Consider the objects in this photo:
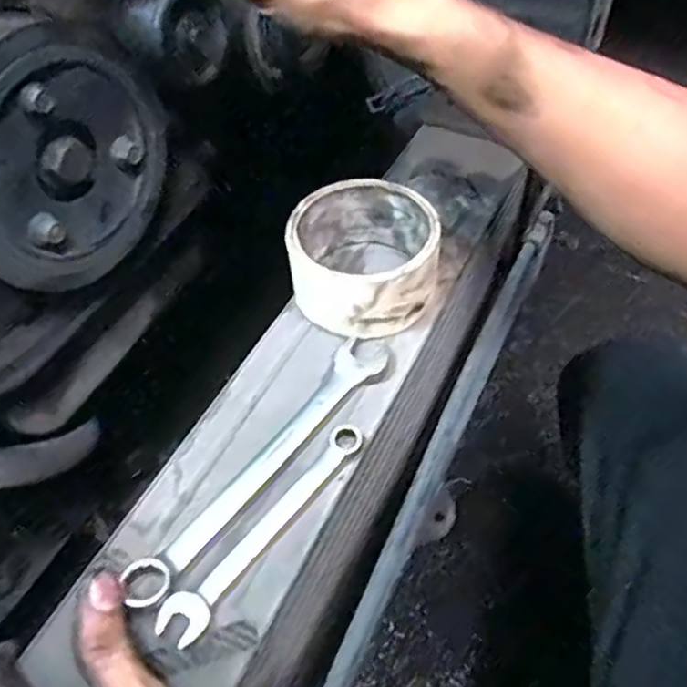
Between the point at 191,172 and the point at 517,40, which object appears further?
the point at 191,172

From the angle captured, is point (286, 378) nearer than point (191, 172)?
Yes

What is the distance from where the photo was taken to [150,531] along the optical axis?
0.327 metres

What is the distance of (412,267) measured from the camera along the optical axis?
1.174 ft

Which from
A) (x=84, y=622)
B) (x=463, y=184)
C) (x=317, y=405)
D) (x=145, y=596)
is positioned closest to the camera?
(x=84, y=622)

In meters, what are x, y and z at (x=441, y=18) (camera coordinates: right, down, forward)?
(0.047, -0.155, 0.298)

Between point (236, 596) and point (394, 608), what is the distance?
54.9 centimetres

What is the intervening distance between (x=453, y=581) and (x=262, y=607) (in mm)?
573

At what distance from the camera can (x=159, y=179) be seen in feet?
1.429

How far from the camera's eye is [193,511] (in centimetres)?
33.0

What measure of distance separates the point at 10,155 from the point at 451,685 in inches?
27.80

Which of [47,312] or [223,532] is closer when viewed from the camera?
[223,532]

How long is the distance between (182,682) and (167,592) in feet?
0.120

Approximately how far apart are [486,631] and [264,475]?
1.850 feet

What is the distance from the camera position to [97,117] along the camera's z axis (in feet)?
1.249

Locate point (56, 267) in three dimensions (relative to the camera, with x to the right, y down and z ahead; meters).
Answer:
(-0.169, -0.045, 0.382)

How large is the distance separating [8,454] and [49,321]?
120mm

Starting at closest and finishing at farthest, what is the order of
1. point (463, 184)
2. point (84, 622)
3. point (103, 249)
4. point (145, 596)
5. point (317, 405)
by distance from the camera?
point (84, 622), point (145, 596), point (317, 405), point (103, 249), point (463, 184)

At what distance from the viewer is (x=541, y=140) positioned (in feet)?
1.058

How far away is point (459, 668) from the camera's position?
76.7 cm

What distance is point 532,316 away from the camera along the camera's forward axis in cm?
103.8

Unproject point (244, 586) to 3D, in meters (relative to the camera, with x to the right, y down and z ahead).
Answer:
(-0.045, 0.111, 0.307)

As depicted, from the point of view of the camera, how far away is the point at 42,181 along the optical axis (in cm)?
36.4
